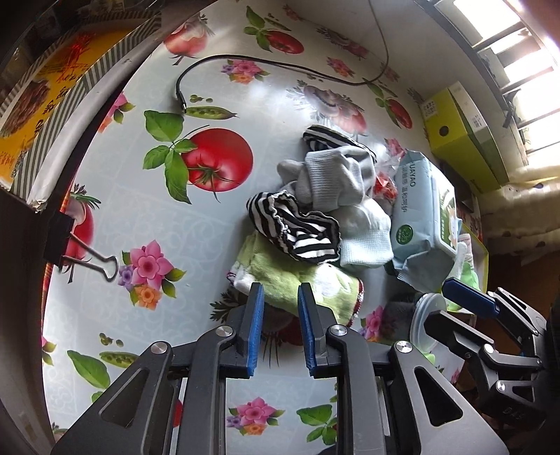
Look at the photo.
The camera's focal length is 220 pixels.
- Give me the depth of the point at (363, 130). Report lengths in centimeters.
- Depth: 25.9 centimeters.
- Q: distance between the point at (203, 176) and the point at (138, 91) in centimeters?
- Estimated: 13.0 centimeters.
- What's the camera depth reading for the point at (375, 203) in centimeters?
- 20.5 centimeters or so.
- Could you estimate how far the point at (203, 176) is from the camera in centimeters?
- 18.0 centimeters.
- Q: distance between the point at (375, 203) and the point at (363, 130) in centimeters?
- Close to 12.8 centimeters.
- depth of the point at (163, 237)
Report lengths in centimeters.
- Close to 16.3 centimeters.
